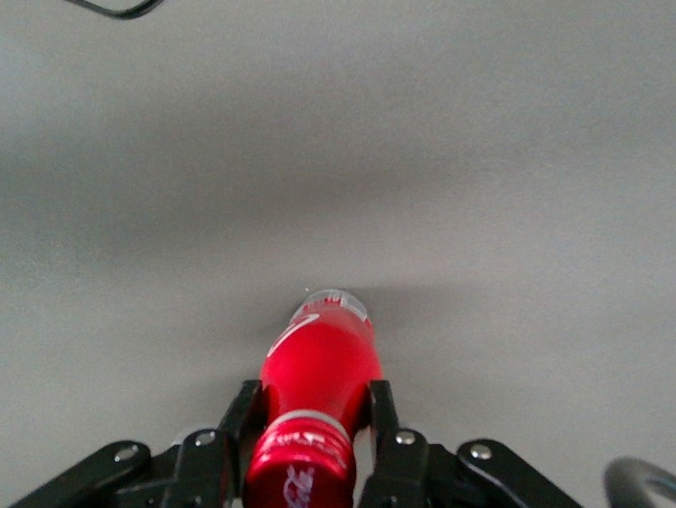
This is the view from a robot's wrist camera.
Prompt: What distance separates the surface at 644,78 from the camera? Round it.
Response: roughly 26 cm

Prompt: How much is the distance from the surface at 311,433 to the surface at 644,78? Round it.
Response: roughly 30 cm

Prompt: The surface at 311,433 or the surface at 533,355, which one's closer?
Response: the surface at 311,433

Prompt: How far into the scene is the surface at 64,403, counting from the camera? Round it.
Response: roughly 29 cm

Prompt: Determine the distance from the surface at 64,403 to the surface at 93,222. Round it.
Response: roughly 13 cm

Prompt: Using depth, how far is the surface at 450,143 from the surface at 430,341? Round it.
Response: roughly 13 cm

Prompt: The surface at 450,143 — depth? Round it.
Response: roughly 27 cm

